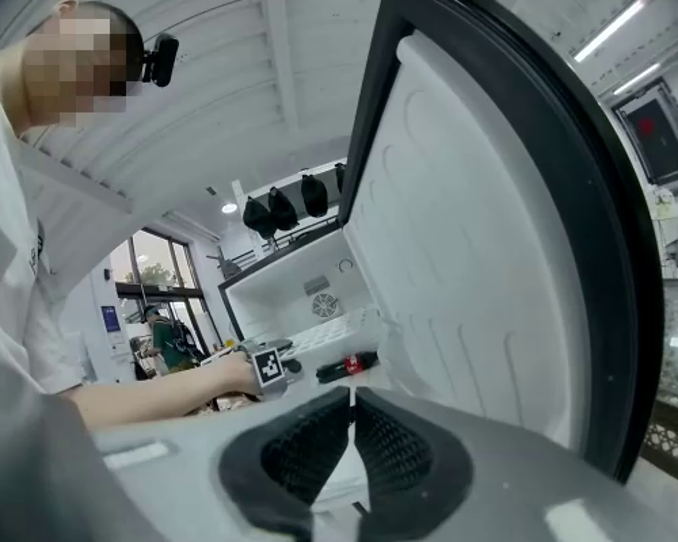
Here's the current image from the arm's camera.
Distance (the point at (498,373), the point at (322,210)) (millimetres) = 1209
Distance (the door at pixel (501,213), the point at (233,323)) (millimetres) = 607
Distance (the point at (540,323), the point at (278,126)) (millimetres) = 2464
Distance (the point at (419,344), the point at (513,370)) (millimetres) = 181
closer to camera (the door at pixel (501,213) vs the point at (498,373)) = door at pixel (501,213)
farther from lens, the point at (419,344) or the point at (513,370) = point at (419,344)
